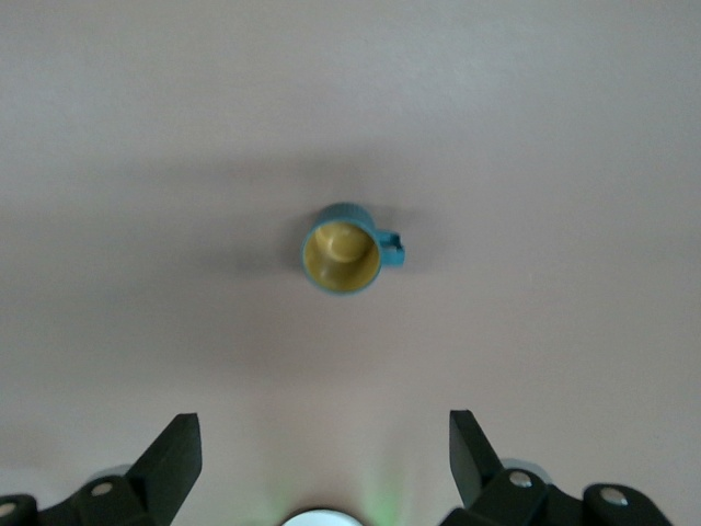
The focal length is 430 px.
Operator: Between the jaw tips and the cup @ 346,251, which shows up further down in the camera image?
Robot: The jaw tips.
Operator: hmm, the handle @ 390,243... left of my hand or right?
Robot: Right.
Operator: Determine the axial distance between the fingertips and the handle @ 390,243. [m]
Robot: About 0.34 meters.
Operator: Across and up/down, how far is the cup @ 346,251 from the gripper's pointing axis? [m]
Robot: 0.01 meters right / 0.03 meters up.
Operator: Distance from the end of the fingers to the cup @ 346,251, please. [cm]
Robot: About 37 centimeters.
